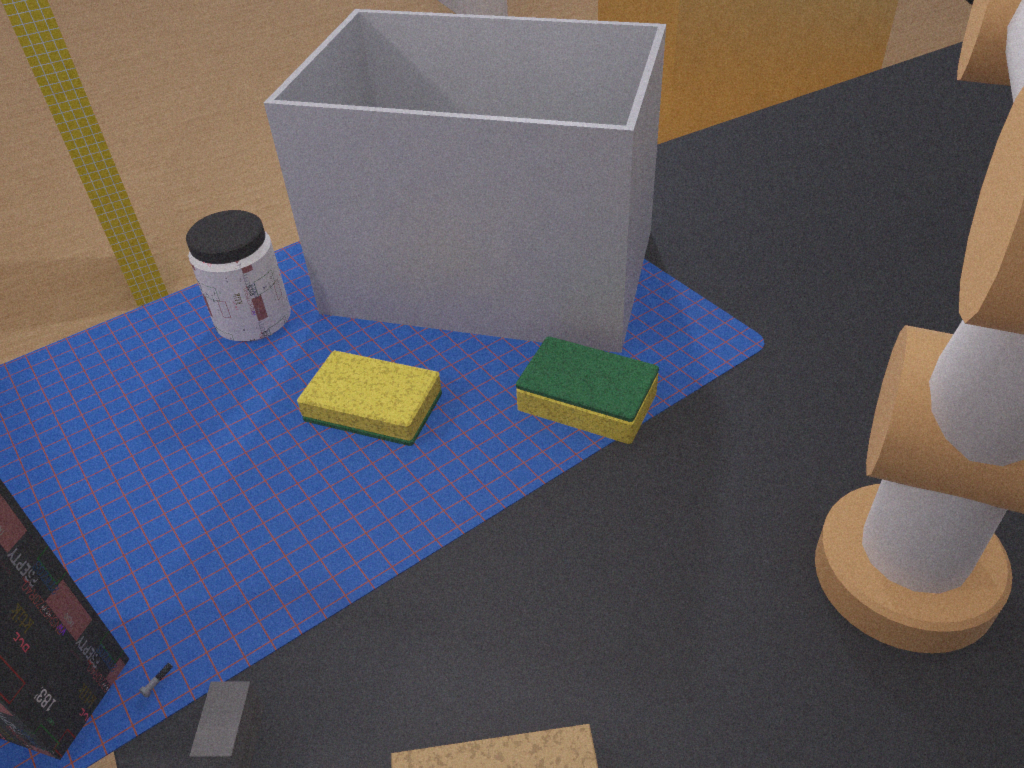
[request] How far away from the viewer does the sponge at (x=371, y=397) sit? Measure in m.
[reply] It's about 0.721 metres away.
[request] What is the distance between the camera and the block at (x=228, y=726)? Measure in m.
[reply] Looks like 0.512 metres.
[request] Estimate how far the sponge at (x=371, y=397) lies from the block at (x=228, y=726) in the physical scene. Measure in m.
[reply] About 0.289 metres.
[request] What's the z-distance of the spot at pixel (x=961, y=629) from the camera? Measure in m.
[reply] 0.539 metres or so.
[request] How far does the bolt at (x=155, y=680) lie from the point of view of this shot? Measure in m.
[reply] The depth is 0.567 metres.
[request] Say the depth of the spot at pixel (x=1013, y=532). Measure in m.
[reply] Roughly 0.626 metres.
